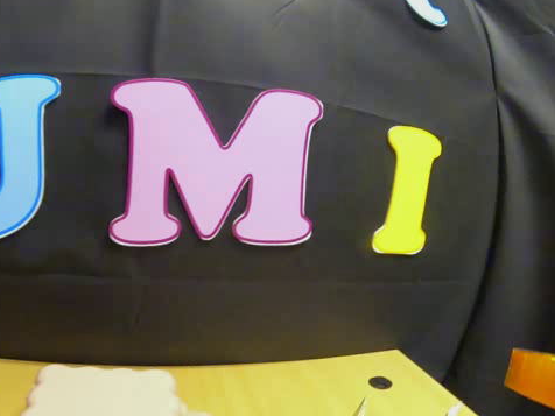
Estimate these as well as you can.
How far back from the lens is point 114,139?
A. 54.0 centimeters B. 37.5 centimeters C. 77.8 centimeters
A. 54.0 centimeters
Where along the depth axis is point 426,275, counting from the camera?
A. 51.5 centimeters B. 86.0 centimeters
B. 86.0 centimeters
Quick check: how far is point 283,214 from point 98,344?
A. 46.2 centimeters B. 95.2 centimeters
A. 46.2 centimeters
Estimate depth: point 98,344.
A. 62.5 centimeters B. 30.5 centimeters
A. 62.5 centimeters
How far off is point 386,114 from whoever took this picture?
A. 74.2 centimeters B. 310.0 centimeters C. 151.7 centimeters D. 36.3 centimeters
A. 74.2 centimeters
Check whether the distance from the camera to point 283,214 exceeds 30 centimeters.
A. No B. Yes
B. Yes
